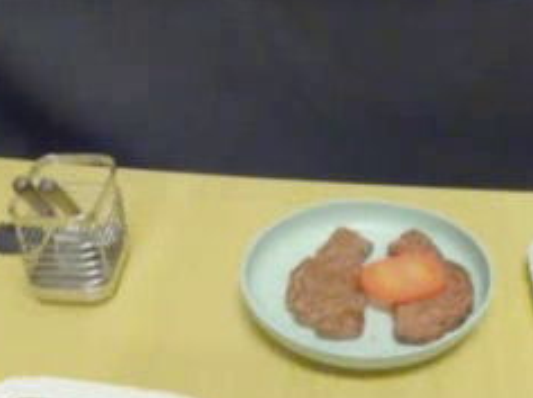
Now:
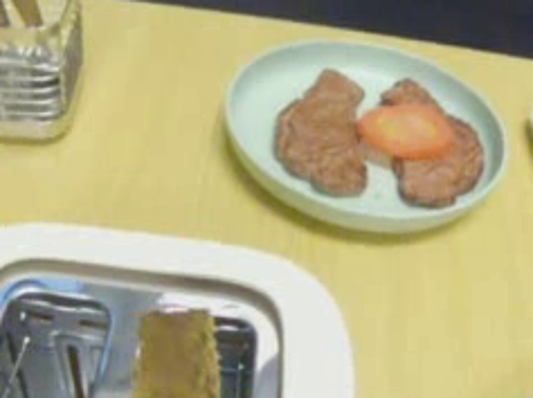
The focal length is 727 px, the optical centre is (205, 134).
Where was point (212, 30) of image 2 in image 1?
[240, 200]
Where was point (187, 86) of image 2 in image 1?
[214, 253]
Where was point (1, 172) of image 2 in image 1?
[58, 328]
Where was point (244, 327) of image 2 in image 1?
out of view
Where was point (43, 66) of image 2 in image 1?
[91, 242]
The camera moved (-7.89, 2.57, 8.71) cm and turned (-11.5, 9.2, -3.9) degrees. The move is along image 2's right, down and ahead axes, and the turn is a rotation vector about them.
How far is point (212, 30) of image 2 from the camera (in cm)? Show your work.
In image 1: (240, 200)
Lens distortion: too large to triangulate
Depth by eye ≈ 64.6 cm
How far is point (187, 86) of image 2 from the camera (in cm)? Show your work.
In image 1: (214, 253)
Lens distortion: too large to triangulate
Depth by eye ≈ 56.3 cm
